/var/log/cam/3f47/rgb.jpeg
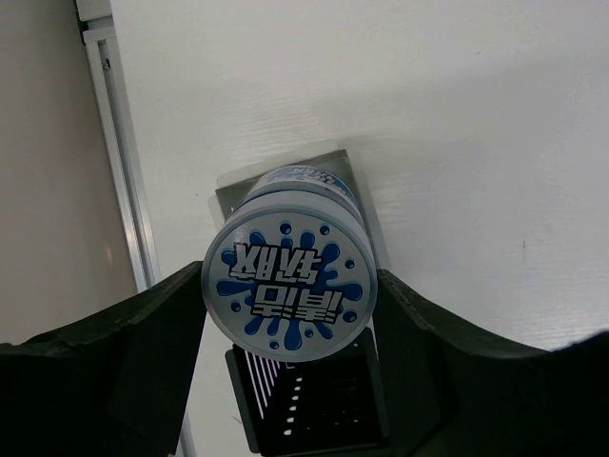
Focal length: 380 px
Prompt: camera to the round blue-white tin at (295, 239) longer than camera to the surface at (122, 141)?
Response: No

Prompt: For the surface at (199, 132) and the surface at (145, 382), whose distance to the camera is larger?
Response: The surface at (199, 132)

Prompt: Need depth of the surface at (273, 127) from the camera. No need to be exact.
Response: About 12 inches

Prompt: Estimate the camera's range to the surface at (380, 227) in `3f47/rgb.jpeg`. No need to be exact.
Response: About 12 inches

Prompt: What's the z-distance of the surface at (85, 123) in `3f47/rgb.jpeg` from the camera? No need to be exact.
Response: About 13 inches

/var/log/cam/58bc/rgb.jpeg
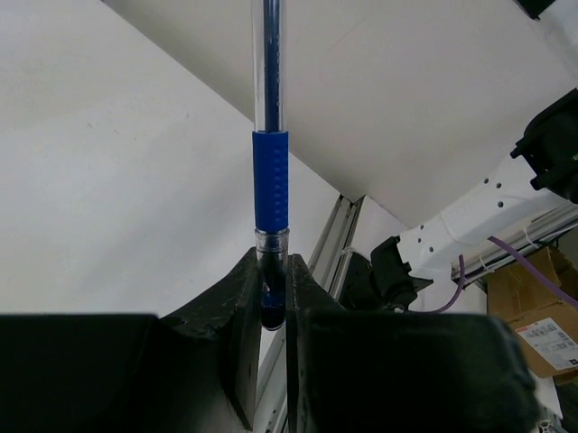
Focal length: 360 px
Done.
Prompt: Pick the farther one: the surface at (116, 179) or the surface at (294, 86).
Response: The surface at (294, 86)

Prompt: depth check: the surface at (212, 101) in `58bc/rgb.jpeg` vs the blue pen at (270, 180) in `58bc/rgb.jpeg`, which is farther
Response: The surface at (212, 101) in `58bc/rgb.jpeg`

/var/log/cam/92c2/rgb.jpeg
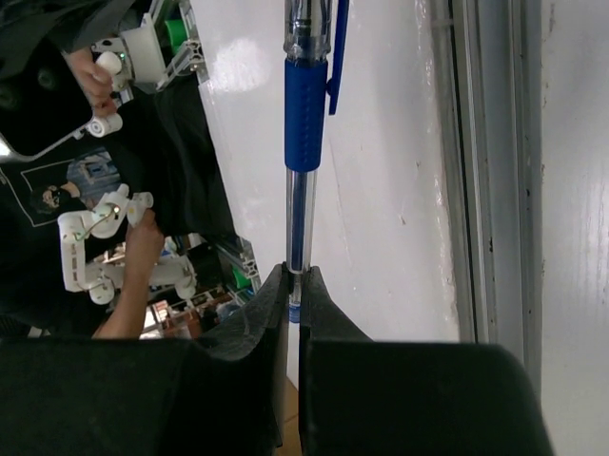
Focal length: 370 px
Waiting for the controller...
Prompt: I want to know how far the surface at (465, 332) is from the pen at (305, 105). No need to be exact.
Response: About 10 inches

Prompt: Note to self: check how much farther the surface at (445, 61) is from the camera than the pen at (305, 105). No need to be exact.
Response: About 6 inches

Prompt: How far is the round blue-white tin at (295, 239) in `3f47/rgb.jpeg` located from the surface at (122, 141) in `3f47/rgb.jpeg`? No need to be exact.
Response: About 11 inches

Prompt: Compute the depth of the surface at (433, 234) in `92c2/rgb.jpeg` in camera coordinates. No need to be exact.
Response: About 11 inches

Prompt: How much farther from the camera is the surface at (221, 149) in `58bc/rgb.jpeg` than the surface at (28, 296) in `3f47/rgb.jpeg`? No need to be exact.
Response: 16 inches

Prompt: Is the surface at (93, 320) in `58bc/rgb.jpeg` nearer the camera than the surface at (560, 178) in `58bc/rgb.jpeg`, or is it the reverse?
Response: The surface at (93, 320) in `58bc/rgb.jpeg`

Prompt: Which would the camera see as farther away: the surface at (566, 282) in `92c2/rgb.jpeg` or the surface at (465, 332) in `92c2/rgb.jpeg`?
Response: The surface at (465, 332) in `92c2/rgb.jpeg`

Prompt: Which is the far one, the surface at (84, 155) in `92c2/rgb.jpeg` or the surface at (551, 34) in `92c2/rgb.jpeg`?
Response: The surface at (84, 155) in `92c2/rgb.jpeg`

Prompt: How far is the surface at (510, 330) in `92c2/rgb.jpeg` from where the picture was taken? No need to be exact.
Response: About 10 inches

